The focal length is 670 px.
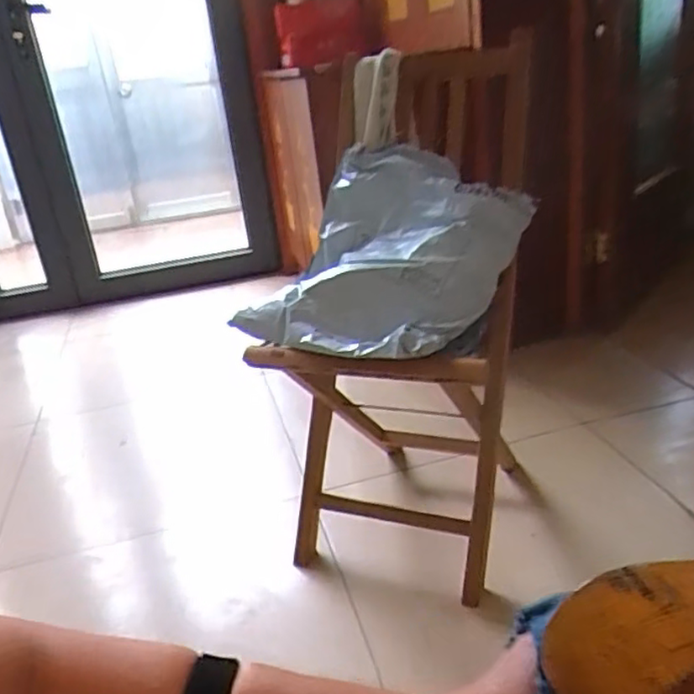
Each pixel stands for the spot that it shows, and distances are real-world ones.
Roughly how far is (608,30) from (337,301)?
1050mm

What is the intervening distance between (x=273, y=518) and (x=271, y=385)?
0.602 metres

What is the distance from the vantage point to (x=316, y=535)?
1084mm

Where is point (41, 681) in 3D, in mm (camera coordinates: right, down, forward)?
(-125, 137, 275)

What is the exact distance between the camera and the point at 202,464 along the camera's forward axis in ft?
7.164

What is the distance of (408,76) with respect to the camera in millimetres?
1069

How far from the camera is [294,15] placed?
73.17 inches

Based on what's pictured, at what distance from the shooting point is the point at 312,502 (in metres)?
1.090

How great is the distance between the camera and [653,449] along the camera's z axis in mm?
1282

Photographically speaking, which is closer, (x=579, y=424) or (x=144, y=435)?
(x=579, y=424)

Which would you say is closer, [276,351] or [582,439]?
[276,351]

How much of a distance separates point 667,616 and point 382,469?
1142mm

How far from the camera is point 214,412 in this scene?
2.203 metres

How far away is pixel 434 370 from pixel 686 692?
645mm

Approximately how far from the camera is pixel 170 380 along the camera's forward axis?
2.178 m

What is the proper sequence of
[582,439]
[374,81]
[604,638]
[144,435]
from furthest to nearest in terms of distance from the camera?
[144,435]
[582,439]
[374,81]
[604,638]

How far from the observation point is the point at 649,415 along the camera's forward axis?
1.353m

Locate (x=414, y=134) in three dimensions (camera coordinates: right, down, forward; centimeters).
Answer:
(11.6, -36.6, 115.4)

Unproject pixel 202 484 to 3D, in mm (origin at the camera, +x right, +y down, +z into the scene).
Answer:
(-467, 443, 2165)

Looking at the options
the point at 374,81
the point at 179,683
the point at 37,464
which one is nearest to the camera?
the point at 179,683

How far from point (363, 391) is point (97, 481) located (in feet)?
2.382

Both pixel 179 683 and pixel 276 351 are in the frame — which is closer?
pixel 179 683

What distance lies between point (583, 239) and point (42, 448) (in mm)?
1375
